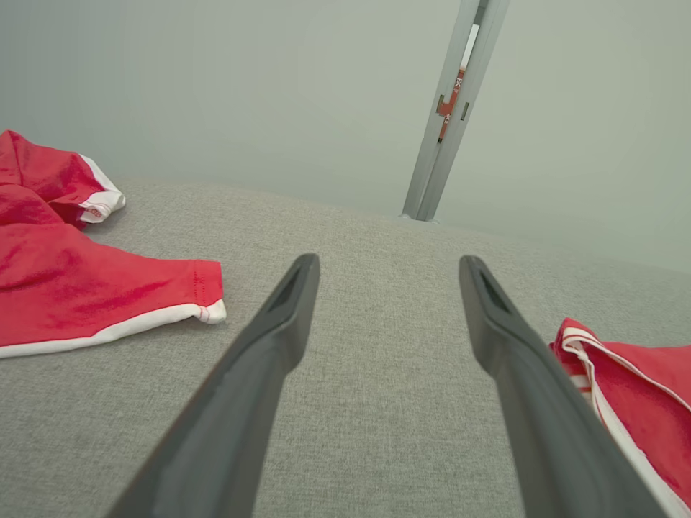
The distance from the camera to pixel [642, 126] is 66.5 centimetres.
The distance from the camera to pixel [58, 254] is 26.0 centimetres.
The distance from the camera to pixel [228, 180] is 76.4 centimetres.
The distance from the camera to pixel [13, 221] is 27.8 centimetres.
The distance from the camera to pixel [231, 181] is 76.6 centimetres.
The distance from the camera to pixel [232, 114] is 69.3 centimetres.
